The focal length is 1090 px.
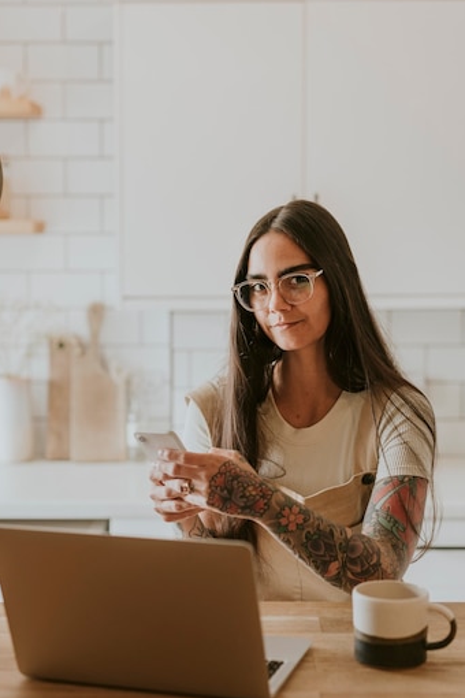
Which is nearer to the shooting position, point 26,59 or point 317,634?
point 317,634

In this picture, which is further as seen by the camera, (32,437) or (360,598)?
(32,437)

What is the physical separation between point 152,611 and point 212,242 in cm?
203

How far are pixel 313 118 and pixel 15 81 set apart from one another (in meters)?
1.02

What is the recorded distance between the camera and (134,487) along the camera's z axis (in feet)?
10.9

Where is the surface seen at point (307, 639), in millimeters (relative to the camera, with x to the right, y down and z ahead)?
(117, 456, 1714)

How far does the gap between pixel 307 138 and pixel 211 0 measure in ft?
1.67

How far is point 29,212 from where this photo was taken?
381 cm

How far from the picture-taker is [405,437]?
7.07 feet

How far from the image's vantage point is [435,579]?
3125 millimetres

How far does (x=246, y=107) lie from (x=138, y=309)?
765 millimetres

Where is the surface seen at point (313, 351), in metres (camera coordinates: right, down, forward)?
(0.18, 0.00, 2.41)

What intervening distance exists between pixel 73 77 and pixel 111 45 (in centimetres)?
17

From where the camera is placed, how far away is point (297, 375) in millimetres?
2437

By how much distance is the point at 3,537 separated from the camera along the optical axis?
4.92 feet

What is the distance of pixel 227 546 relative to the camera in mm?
1392

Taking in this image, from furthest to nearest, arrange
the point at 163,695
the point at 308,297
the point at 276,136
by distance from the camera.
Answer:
the point at 276,136 → the point at 308,297 → the point at 163,695

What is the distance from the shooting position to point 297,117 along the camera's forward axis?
3.34m

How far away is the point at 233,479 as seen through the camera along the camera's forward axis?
1779mm

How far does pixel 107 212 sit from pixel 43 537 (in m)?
2.45

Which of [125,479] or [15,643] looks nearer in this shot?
[15,643]

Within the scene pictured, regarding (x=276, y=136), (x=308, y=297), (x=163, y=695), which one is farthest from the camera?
(x=276, y=136)

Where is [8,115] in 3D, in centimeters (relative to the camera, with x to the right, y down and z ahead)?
(-74, -77, 356)
